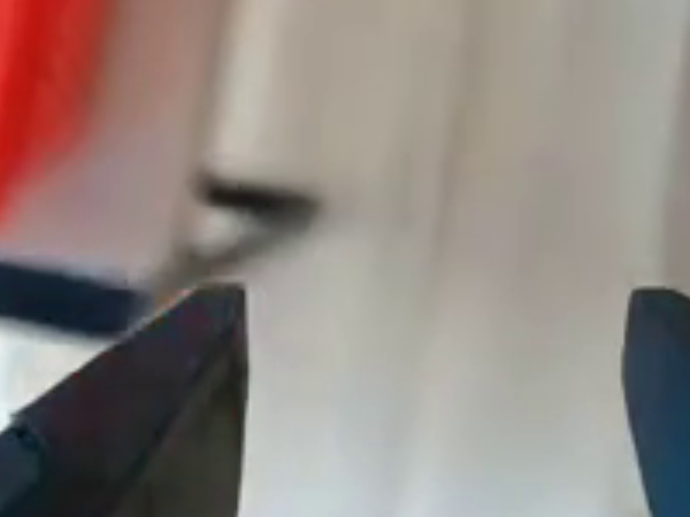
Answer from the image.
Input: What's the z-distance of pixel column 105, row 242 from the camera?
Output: Close to 0.231 m.
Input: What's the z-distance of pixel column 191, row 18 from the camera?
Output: Close to 0.228 m.
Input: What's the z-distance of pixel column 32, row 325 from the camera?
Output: Close to 0.202 m.
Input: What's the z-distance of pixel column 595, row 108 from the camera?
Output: Close to 0.360 m.
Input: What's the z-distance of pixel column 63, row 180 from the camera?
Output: Close to 0.231 m.
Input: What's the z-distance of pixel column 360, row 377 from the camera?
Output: Close to 0.376 m.
